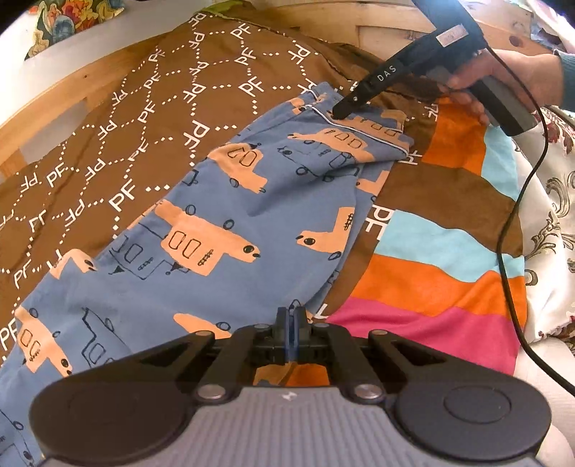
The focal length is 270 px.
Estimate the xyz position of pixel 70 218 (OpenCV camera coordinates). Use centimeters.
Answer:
(-23.8, -3.4, 21.5)

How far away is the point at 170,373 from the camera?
6.7cm

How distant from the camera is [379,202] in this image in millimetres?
211

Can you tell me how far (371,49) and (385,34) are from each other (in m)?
0.047

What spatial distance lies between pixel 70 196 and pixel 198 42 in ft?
0.962

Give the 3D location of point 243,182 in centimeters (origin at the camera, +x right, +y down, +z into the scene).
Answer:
(-3.9, -5.5, 21.1)

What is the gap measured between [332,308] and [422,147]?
194mm

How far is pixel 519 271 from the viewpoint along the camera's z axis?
0.490ft

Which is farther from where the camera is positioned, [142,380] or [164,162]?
[164,162]

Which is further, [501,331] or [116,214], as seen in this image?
[116,214]

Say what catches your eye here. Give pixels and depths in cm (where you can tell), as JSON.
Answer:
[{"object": "black cable", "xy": [501, 244]}, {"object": "striped blanket", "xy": [431, 252], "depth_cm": 17.8}]

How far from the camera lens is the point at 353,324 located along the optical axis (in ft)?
0.530

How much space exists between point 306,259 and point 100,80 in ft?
1.505

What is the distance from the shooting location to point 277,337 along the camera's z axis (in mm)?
100

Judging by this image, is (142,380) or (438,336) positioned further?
(438,336)

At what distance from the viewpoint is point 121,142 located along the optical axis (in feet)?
0.898

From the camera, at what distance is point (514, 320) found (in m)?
0.132

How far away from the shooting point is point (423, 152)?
0.771 feet
